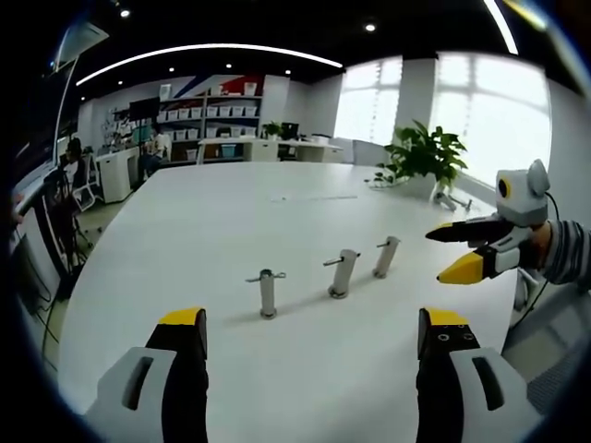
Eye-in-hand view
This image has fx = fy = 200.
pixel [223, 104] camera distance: 4.045 metres.
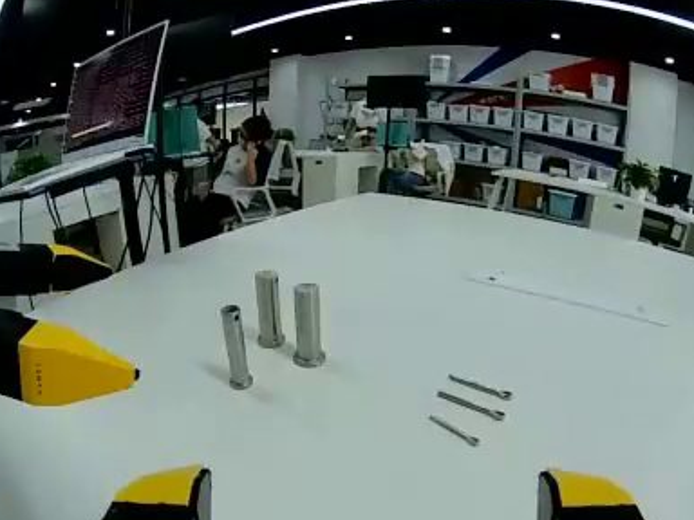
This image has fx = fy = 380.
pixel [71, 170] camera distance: 0.452 metres.
